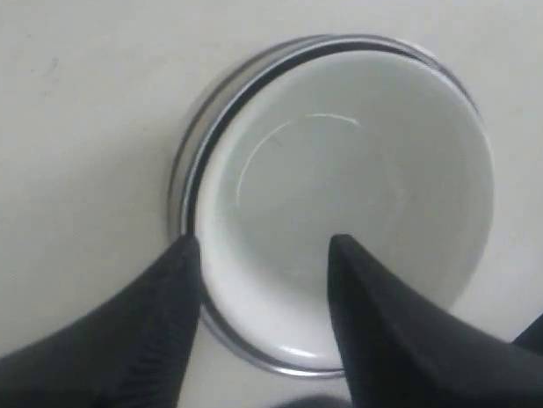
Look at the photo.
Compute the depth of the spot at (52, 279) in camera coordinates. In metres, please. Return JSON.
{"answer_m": 0.204}
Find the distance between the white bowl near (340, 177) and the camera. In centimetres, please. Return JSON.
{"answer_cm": 23.9}
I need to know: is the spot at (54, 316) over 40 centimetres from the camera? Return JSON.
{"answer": false}
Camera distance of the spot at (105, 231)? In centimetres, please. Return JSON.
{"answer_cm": 20.8}
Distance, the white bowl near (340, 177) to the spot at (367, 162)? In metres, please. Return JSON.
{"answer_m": 0.018}
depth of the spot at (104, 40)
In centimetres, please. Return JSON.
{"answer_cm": 19.2}
